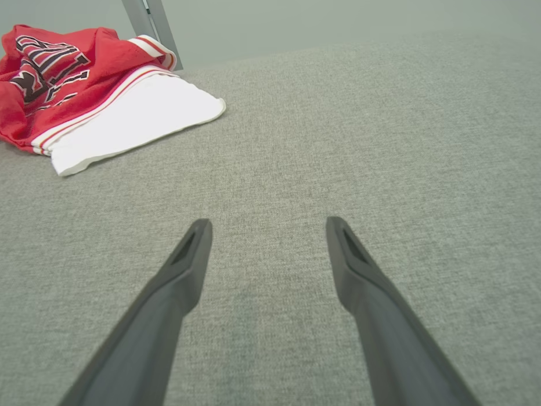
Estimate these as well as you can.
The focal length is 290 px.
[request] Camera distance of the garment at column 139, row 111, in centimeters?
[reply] 24.6 centimeters
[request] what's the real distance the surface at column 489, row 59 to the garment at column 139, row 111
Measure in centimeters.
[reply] 33.4 centimeters
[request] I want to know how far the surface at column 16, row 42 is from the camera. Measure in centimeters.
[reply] 31.0 centimeters
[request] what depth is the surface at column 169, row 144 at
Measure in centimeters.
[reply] 21.5 centimeters
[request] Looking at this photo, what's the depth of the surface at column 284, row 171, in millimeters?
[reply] 183 millimeters
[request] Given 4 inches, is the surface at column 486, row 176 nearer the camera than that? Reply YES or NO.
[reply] NO
